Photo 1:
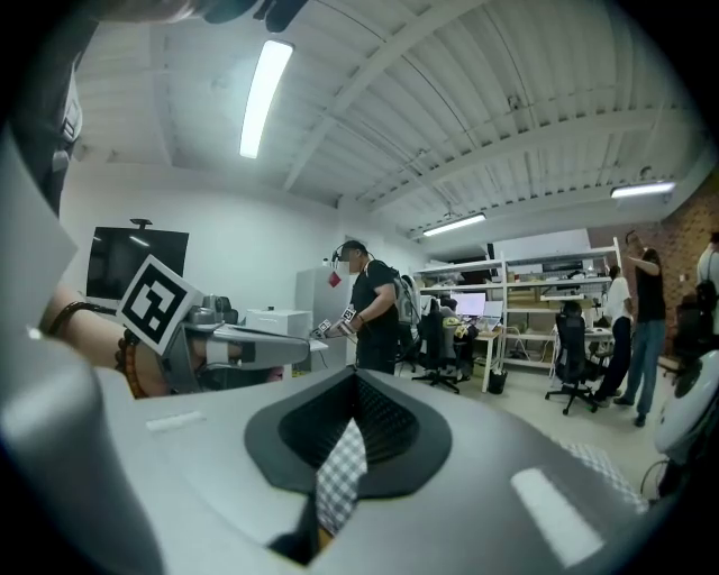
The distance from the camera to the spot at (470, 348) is 181 centimeters.
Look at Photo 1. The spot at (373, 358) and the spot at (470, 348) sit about 148 centimeters from each other.
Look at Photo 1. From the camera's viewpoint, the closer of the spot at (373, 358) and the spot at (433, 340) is the spot at (373, 358).
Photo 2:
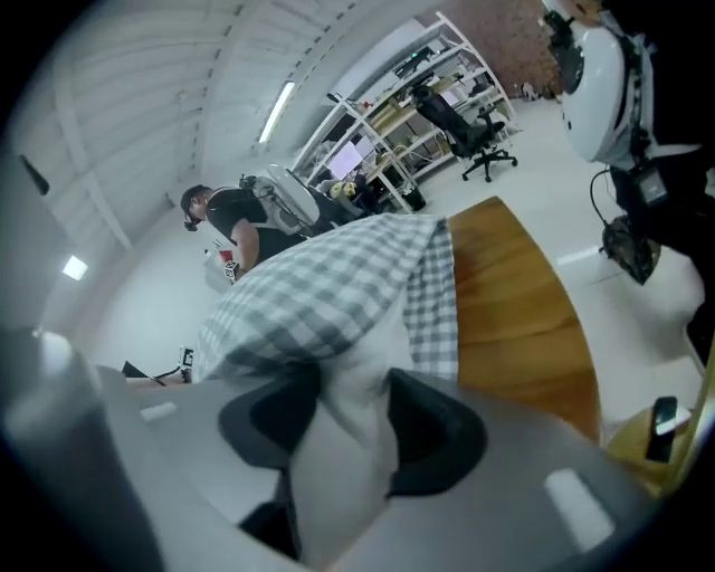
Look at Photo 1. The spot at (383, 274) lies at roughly 117 centimeters from the camera.
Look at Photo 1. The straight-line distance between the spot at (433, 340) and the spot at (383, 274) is 118 centimeters.
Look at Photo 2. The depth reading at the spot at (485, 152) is 114 centimeters.
